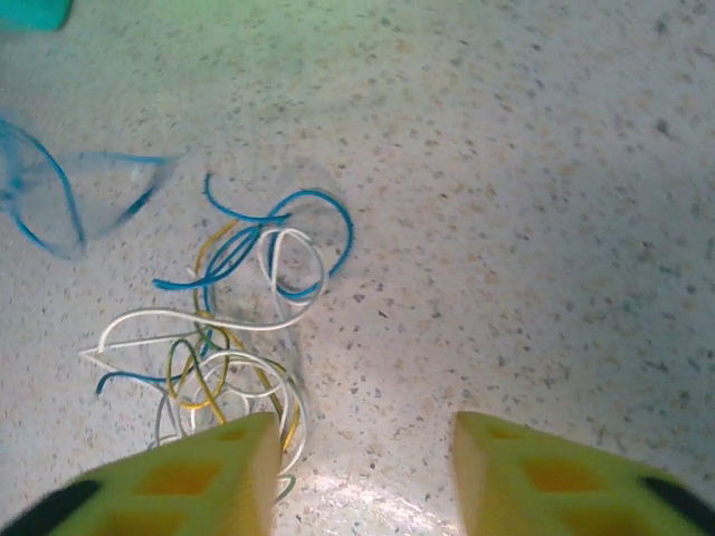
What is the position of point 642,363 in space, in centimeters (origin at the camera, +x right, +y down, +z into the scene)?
(7.9, 2.5, 12.0)

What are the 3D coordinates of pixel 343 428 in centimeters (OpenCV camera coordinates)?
(-0.6, 5.9, 16.4)

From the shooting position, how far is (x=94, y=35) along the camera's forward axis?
29.8 centimetres

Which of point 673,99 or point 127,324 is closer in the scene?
point 673,99

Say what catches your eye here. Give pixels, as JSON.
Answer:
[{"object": "cables", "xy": [225, 324]}]

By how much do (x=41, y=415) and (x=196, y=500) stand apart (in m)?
0.280

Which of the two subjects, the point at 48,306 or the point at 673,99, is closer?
the point at 673,99

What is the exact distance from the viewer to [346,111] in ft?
0.597

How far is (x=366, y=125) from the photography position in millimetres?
176

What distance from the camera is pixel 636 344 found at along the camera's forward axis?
122 millimetres

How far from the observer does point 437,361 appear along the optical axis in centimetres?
15.0

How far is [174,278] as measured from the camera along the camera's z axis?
22.3 cm

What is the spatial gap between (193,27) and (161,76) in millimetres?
34

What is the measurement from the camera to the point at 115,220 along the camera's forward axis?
0.257 meters

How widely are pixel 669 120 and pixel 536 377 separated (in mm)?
84

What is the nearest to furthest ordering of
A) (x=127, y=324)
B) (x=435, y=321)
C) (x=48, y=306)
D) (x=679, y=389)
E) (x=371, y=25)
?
1. (x=679, y=389)
2. (x=435, y=321)
3. (x=371, y=25)
4. (x=127, y=324)
5. (x=48, y=306)

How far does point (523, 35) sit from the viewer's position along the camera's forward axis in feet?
0.487

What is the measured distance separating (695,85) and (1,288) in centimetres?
41.4
